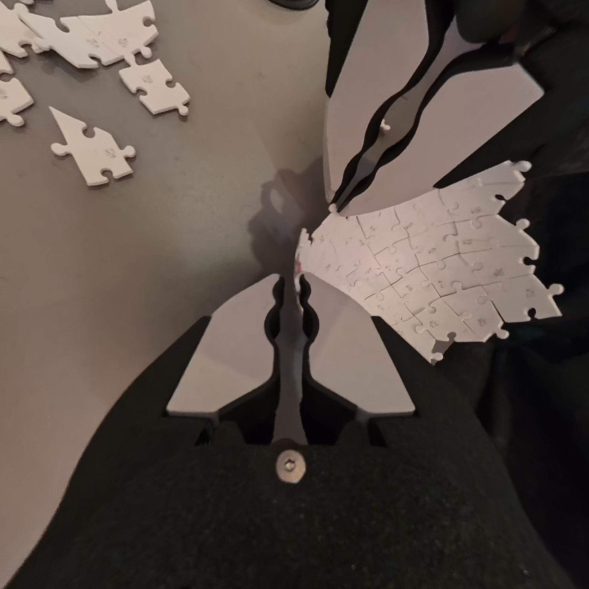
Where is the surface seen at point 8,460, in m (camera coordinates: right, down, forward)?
(-0.129, 0.075, 0.111)

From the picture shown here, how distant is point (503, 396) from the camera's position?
28.2 centimetres

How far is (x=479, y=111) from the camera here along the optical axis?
0.085 metres

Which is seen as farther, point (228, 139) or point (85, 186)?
point (228, 139)

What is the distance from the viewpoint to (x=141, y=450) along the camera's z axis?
0.055 m

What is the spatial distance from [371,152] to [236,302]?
19.7cm

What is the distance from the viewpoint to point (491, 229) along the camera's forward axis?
0.146 metres

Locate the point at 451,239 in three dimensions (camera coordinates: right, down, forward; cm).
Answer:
(10.1, -3.5, 15.9)

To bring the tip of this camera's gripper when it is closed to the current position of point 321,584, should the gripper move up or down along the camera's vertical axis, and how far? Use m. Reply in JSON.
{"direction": "down", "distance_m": 0.052}

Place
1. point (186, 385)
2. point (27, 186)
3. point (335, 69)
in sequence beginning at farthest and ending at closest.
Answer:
point (27, 186)
point (335, 69)
point (186, 385)

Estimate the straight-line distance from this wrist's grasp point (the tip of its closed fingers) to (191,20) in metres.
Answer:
0.187

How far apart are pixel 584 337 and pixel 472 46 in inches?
13.44

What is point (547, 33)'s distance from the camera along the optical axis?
7.2 cm

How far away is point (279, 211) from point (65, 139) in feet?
0.398

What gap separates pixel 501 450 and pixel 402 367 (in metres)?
0.294

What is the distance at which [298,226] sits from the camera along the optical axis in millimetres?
183

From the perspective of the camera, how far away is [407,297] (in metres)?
0.182

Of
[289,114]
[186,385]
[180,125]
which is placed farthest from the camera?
[289,114]

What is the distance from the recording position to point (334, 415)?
0.225 feet

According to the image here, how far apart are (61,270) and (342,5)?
16.6 centimetres

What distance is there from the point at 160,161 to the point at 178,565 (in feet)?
0.580

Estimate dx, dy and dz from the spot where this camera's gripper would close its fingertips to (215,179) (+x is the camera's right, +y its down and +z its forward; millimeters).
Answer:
(-50, -66, 19)

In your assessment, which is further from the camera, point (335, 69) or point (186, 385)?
point (335, 69)

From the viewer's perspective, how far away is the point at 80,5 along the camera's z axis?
140 millimetres

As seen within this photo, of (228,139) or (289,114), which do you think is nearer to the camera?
(228,139)

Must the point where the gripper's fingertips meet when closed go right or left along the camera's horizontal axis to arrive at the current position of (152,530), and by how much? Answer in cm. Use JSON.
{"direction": "left", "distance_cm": 2.2}

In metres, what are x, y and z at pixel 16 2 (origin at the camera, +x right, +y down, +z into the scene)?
(-0.143, -0.150, 0.127)
